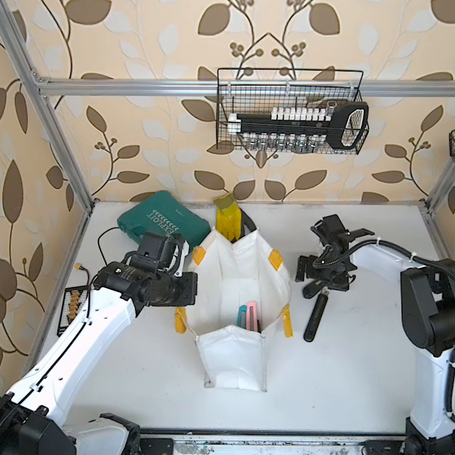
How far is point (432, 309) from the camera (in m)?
0.556
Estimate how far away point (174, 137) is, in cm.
104.9
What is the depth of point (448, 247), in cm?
116.8
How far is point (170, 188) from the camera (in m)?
1.218
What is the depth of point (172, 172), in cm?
116.7
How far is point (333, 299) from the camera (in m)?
0.991
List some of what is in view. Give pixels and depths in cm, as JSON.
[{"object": "black socket set holder", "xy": [304, 128], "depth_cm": 86.0}]
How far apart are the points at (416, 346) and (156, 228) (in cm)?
77.0
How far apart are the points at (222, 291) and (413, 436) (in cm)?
54.9
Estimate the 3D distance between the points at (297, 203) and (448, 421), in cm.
76.5
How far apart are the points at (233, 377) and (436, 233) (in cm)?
82.2
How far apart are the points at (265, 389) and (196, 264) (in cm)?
33.3
